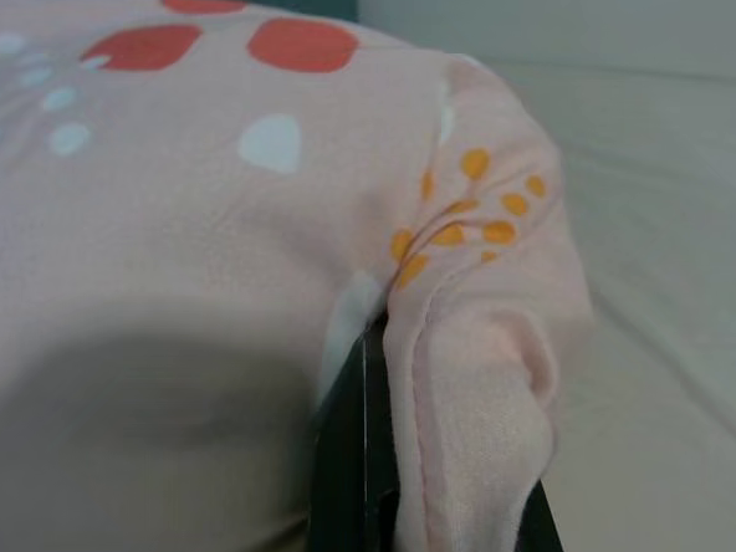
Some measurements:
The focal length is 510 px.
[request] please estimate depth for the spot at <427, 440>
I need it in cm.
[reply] 6.5 cm
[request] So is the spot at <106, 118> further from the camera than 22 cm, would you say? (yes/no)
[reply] no
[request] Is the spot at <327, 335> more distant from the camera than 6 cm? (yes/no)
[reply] yes
